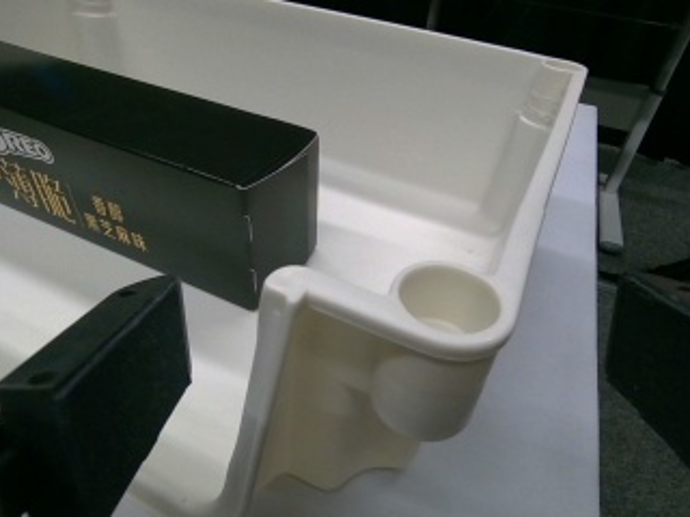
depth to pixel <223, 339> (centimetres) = 16.9
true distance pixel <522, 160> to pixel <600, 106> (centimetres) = 182.8
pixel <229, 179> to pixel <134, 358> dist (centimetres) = 8.3
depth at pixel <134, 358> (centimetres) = 7.2
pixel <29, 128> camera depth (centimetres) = 17.4
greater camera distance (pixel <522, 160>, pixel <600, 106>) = pixel <600, 106>
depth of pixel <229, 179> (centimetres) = 14.5
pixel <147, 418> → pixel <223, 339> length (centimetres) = 9.3
